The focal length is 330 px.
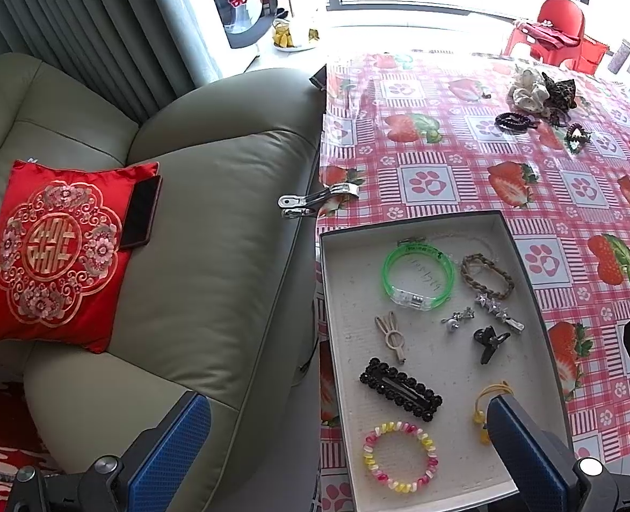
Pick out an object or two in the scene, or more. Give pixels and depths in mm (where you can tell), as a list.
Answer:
- red cushion (58, 254)
- metal clamp (316, 199): 435 mm
- black beaded clip (400, 388): 279 mm
- green sofa (182, 254): 537 mm
- green bangle (417, 269)
- beaded bracelet (400, 456)

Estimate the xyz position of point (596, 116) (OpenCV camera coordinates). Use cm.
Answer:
(54.9, -31.1, 44.6)

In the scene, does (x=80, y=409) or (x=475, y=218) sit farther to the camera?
(x=80, y=409)

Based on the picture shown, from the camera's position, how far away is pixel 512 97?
489 millimetres

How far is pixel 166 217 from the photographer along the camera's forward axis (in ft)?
1.916

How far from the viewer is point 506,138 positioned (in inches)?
17.06

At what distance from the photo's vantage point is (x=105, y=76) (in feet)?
2.422

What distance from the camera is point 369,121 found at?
1.612 ft

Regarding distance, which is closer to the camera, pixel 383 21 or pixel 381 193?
pixel 381 193

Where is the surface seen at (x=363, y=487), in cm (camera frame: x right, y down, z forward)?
(4.0, 20.7, 24.3)

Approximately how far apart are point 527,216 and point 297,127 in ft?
1.525

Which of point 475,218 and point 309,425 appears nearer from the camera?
point 475,218

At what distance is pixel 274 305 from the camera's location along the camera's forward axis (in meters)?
0.547

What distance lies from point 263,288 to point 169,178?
331 mm

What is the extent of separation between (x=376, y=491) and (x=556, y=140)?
1.870 ft

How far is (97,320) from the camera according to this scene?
0.506 m

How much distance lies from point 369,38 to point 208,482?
7.702 feet

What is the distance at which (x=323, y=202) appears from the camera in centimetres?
42.8
